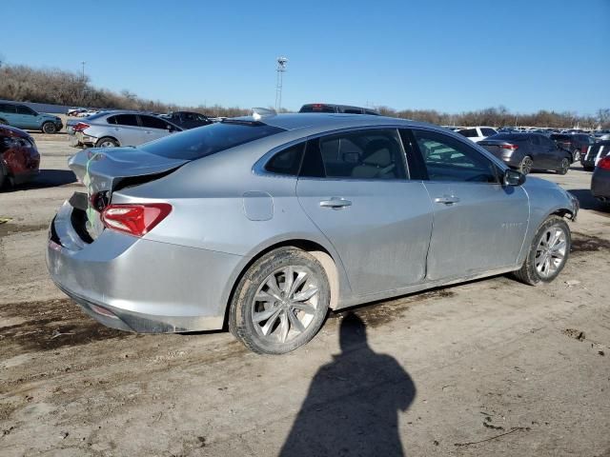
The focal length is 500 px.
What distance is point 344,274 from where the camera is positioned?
361 centimetres

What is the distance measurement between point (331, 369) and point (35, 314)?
2358 mm

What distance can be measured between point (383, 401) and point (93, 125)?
14.6 metres

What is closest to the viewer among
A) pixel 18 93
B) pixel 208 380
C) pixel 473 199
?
pixel 208 380

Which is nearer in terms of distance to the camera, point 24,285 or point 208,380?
point 208,380

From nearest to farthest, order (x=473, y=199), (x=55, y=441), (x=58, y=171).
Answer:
(x=55, y=441) < (x=473, y=199) < (x=58, y=171)

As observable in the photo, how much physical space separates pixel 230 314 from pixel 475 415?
1.60 m

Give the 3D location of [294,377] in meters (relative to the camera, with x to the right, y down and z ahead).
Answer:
(-0.06, 0.95, 3.18)

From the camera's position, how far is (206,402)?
2.87 meters

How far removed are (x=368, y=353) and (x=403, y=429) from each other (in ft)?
2.84

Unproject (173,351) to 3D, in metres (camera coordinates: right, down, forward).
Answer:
(-0.91, 0.85, 3.44)

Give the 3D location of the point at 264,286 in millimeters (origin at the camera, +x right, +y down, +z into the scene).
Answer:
(-268, 381, 3287)

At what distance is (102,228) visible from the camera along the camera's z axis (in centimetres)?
310

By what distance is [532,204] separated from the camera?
486 cm

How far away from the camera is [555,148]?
19.0m

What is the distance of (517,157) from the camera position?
59.2 feet

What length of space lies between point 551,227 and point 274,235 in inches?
133

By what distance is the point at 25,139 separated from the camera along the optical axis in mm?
8938

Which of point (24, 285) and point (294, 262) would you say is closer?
point (294, 262)

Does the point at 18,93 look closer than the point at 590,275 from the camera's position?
No

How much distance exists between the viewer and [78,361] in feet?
10.6

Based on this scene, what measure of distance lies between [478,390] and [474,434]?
0.47 meters

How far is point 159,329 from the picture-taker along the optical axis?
9.95ft
